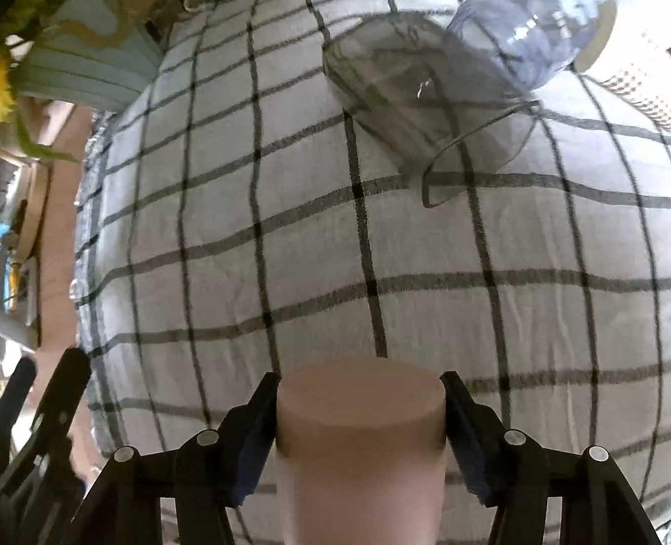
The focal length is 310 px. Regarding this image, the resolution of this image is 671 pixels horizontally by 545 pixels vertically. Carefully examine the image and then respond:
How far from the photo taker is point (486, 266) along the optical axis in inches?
5.42

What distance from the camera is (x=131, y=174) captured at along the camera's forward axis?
221 millimetres

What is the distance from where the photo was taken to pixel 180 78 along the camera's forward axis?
223 mm

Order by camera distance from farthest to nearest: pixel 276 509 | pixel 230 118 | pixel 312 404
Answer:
pixel 230 118 > pixel 276 509 > pixel 312 404

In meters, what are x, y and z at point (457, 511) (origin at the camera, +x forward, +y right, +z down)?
(0.123, 0.067, 0.135)

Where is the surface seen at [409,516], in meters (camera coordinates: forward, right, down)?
(0.069, 0.021, 0.074)

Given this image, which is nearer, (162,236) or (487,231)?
(487,231)

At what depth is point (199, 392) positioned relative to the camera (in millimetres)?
177

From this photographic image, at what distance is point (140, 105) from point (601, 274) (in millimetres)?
409

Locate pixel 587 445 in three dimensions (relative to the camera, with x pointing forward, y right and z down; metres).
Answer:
(0.106, 0.141, 0.095)

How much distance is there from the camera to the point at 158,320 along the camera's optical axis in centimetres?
19.2

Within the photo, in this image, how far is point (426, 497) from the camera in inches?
2.88

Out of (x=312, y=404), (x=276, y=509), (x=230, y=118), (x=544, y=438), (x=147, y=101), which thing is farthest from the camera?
(x=147, y=101)

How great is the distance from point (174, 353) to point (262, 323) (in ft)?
0.25

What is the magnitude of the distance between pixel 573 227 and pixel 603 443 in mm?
128

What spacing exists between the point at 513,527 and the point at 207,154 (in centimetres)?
24.4

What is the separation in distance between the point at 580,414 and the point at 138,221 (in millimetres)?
329

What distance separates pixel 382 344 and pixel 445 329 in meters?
0.03

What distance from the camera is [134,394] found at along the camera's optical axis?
197mm

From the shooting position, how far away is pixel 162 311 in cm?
19.1

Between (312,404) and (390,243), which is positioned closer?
(312,404)

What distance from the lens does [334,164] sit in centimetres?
16.6
